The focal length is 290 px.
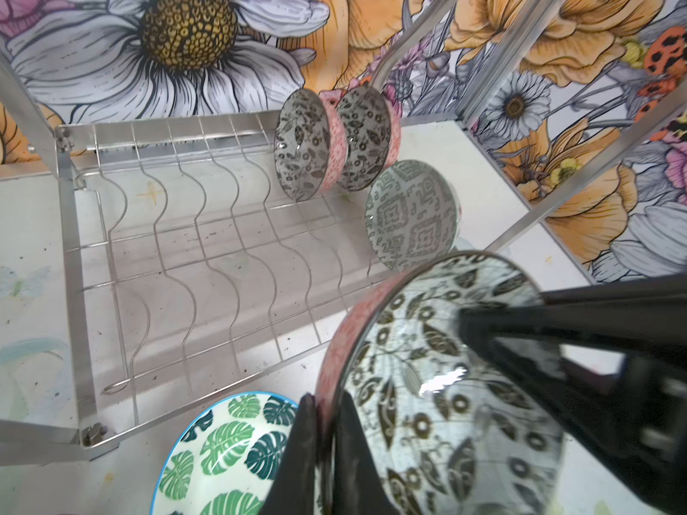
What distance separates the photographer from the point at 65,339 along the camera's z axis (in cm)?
24.9

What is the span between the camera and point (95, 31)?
0.266m

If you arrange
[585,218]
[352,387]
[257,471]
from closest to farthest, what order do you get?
[352,387], [257,471], [585,218]

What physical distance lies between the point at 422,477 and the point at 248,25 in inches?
16.83

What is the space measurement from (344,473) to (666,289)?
0.127 metres

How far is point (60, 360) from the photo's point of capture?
0.241 meters

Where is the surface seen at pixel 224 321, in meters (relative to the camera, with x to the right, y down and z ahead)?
(-0.125, 0.062, 0.298)

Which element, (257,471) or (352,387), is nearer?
(352,387)

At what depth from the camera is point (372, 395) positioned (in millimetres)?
139

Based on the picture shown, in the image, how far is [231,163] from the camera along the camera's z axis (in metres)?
0.393

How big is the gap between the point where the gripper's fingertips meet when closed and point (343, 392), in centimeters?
1.8

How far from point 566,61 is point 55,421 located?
2.677 ft

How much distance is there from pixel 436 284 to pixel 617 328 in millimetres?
59

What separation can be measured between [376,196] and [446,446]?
0.262 metres

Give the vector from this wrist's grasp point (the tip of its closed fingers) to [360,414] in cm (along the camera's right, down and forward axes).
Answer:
(1.4, 1.9, 3.9)

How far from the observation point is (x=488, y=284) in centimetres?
13.1

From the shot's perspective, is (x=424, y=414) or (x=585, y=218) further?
(x=585, y=218)

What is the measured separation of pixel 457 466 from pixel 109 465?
259mm

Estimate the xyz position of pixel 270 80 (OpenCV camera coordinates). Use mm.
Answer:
(-104, -234, 397)

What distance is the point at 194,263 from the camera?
1.034 feet

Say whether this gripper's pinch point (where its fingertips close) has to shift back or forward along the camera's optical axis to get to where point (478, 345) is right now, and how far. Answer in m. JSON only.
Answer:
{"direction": "forward", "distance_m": 0.047}

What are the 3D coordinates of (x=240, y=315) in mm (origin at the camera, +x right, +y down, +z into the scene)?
(-111, 58, 305)

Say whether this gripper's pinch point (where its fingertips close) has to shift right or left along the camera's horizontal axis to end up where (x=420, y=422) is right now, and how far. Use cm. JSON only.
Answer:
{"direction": "right", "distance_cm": 4.4}

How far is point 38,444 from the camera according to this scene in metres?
0.138

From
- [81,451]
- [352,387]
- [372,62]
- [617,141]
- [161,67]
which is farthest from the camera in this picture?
[372,62]

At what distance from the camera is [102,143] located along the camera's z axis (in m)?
0.303

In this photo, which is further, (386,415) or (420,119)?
(420,119)
